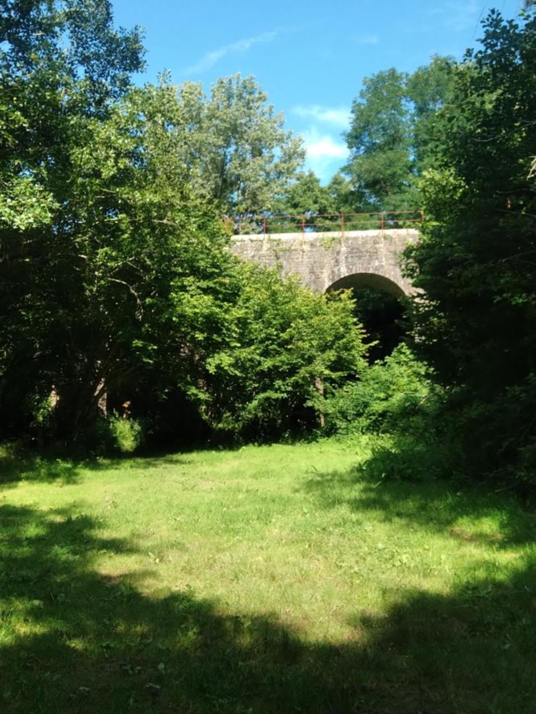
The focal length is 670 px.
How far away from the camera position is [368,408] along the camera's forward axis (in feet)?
59.8

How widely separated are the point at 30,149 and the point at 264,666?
32.5ft

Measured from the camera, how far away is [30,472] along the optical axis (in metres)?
13.2

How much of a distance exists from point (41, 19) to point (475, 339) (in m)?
9.33

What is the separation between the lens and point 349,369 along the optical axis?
19.8 metres

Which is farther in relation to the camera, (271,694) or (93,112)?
(93,112)

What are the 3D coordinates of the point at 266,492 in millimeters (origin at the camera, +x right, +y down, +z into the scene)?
(-7, 1942, 9919)

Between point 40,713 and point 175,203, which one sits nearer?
point 40,713

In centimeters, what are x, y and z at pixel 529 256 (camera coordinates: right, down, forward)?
(340, -130, 852)

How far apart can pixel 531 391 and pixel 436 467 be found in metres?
2.38

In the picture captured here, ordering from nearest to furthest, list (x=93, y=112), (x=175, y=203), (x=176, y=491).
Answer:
(x=176, y=491)
(x=93, y=112)
(x=175, y=203)

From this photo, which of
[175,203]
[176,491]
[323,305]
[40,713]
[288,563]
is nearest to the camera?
[40,713]

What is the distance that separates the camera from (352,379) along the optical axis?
2006 centimetres

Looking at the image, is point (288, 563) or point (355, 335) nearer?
point (288, 563)

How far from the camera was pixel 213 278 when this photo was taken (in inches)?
677

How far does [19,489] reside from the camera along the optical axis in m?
11.3

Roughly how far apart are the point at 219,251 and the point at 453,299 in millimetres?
8906

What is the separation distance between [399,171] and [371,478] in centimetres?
3369

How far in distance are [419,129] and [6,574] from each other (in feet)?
125

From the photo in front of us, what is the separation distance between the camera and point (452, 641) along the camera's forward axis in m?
4.26

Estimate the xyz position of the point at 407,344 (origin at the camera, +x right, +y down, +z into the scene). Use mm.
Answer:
(2548, -235, 12156)

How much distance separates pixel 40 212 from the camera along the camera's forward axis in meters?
9.82

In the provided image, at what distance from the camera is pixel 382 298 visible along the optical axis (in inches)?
1204
